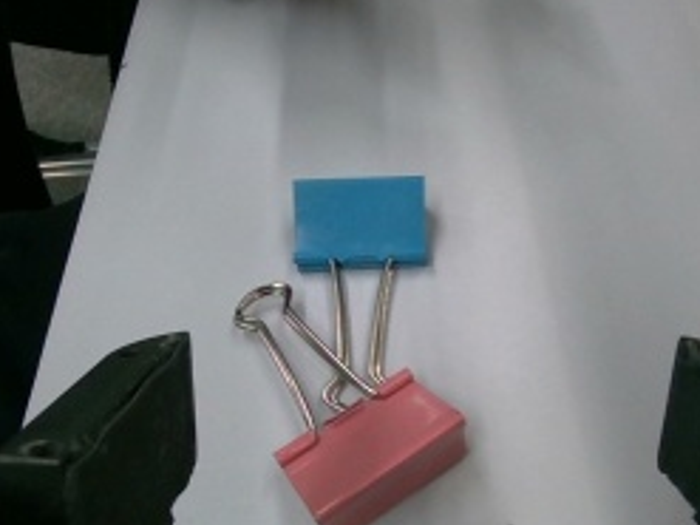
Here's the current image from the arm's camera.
For the blue clip at (358, 214) to reach the small pink metal binder clip at (367, 458), which vertical direction in the image does it need to move?

Down.

Does the width of the blue clip at (358, 214) fall short of 5cm?

Yes.

